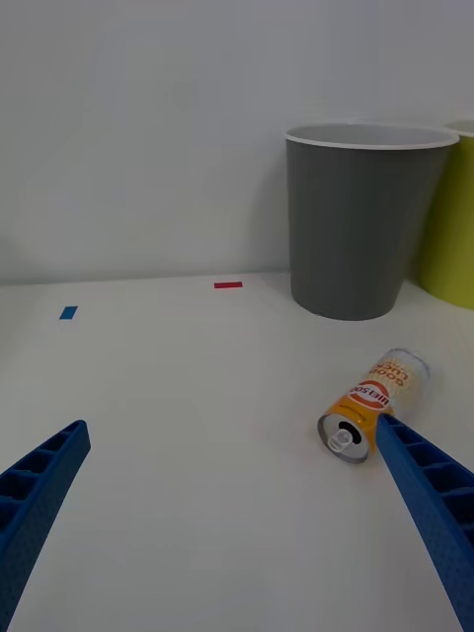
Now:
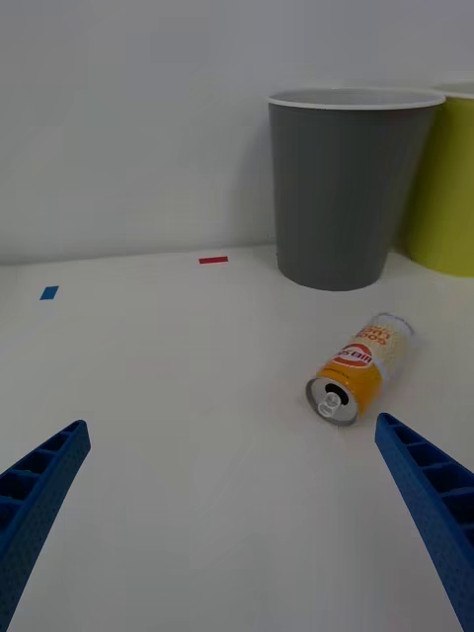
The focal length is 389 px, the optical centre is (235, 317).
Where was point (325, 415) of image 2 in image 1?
[335, 450]
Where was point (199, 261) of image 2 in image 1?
[214, 285]
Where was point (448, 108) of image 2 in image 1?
[462, 146]
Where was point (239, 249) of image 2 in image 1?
[253, 275]
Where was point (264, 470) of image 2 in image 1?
[274, 506]
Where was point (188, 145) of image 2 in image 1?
[206, 175]
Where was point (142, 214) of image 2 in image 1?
[160, 240]
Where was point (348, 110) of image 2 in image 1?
[364, 149]
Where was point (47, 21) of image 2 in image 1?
[78, 61]
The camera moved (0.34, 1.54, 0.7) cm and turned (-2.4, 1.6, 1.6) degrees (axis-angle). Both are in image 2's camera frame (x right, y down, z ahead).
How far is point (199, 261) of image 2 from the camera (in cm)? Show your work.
Match in image 1: (214, 285)
Lens distortion: small
Without the rotation = (214, 285) rotated by (2.4, -1.6, -1.6) degrees = (202, 269)
Disparity in y = 269 - 261 = 8 px, too small to triangulate
Depth ≈ 62.7 cm
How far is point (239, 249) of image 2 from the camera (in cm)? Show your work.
Match in image 1: (253, 275)
Lens distortion: small
Without the rotation = (253, 275) rotated by (2.4, -1.6, -1.6) degrees = (241, 258)
Disparity in y = 258 - 249 = 9 px, too small to triangulate
Depth ≈ 65.4 cm
